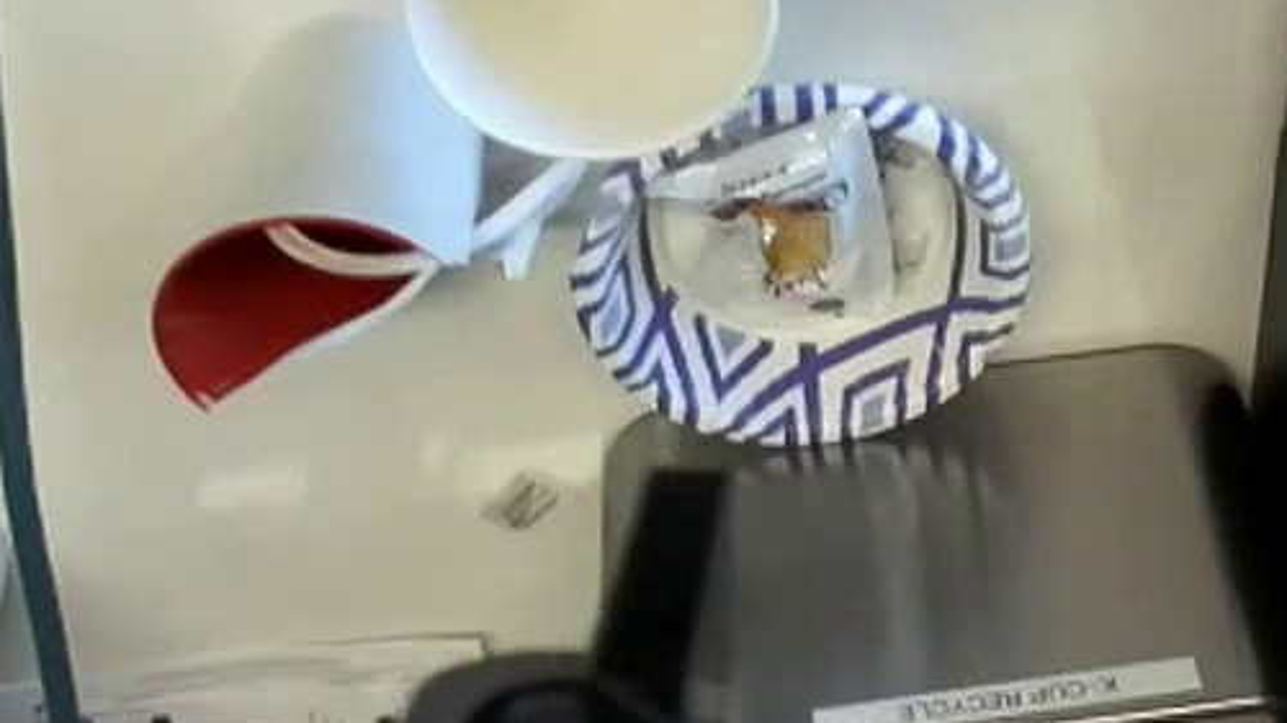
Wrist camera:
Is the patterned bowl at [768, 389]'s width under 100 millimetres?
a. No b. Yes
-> a. No
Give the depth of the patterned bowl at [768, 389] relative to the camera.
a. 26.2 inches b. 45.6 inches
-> a. 26.2 inches
